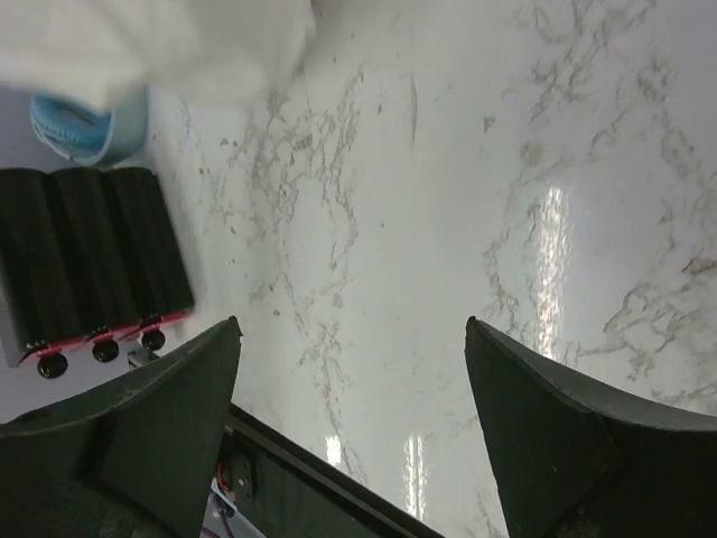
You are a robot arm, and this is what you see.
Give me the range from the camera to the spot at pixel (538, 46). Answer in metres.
Approximately 0.227 metres.
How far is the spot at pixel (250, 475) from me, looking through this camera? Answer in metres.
Approximately 0.521 metres.
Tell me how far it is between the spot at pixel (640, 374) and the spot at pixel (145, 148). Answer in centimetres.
Approximately 60.7 centimetres.
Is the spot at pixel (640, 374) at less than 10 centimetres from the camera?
Nope.
